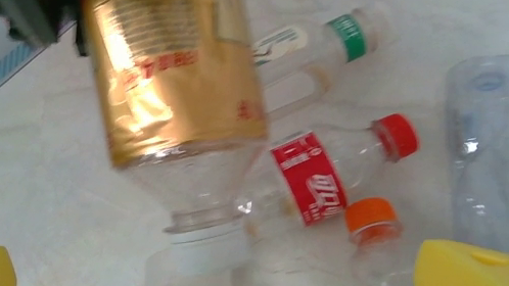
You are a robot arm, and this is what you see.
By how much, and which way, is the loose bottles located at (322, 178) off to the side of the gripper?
For the loose bottles located at (322, 178): 70 millimetres right.
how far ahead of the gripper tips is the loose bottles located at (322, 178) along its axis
138 millimetres along the approach axis.
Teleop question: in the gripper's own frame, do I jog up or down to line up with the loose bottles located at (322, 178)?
In the gripper's frame, the vertical direction toward the loose bottles located at (322, 178) is down.
